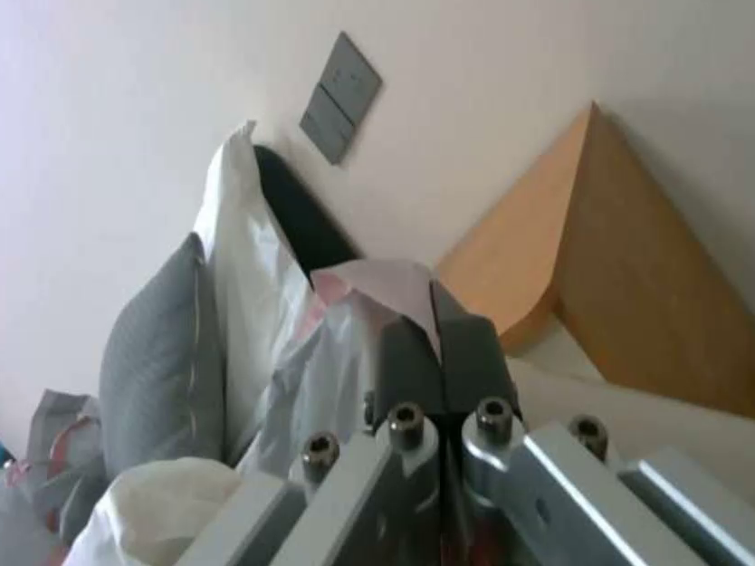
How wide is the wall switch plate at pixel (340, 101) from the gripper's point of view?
9.6 centimeters

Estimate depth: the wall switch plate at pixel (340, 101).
73.1 centimeters

